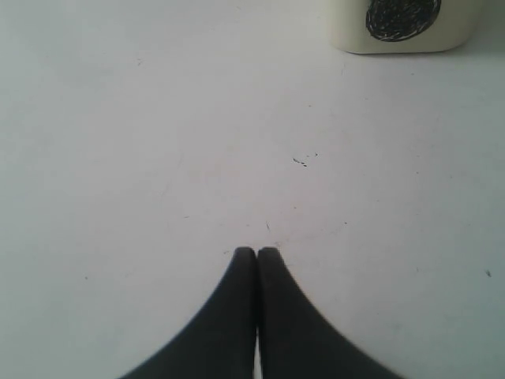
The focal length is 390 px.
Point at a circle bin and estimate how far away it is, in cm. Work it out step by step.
Position in the image: (402, 24)
Edges: (330, 26), (474, 26)
Span in pixels = 474 − 330 = 144 px
Actual span ≈ 14.5 cm
Depth = focal length × actual span / span in pixels = 390 × 14.5 / 144 = 39.3 cm
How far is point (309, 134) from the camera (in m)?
0.35
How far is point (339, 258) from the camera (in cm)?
25.7
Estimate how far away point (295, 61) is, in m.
0.44
